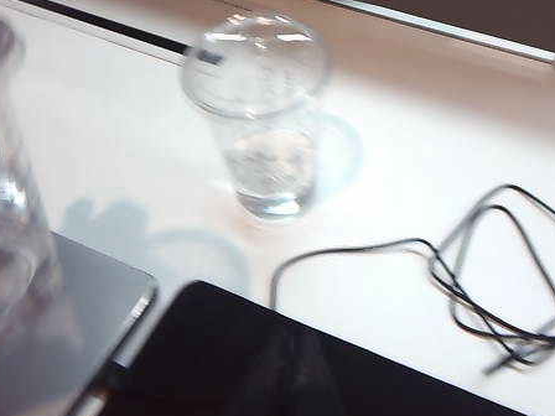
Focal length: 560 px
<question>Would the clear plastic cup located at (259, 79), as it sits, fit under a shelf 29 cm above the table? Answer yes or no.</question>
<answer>yes</answer>
